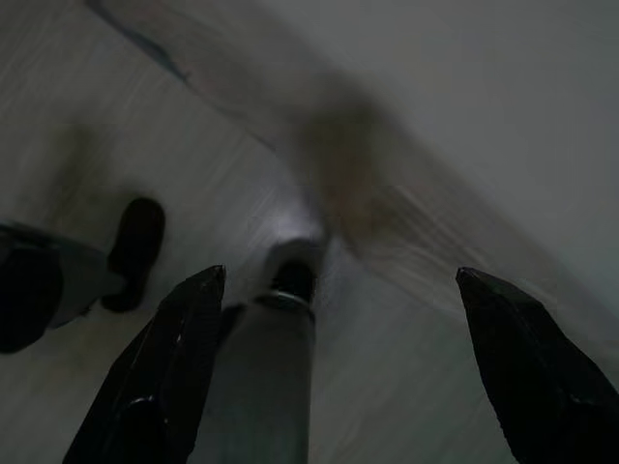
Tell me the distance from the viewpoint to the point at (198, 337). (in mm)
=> 88 mm
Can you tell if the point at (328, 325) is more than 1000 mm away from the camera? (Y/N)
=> N
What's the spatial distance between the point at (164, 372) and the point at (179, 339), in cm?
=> 0.8 cm
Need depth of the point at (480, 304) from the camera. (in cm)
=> 9.8 cm
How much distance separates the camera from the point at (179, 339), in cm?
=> 7.8 cm
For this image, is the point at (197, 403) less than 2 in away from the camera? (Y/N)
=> N
